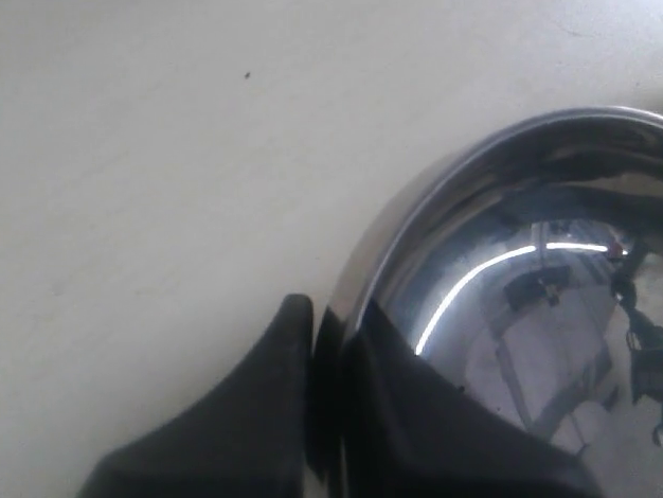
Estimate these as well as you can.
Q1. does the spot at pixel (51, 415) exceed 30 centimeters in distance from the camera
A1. No.

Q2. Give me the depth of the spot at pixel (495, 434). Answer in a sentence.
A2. Looking through the camera, the spot at pixel (495, 434) is about 6.9 centimeters away.

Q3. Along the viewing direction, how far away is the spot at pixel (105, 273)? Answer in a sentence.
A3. The distance between the camera and the spot at pixel (105, 273) comes out to 16.0 centimeters.

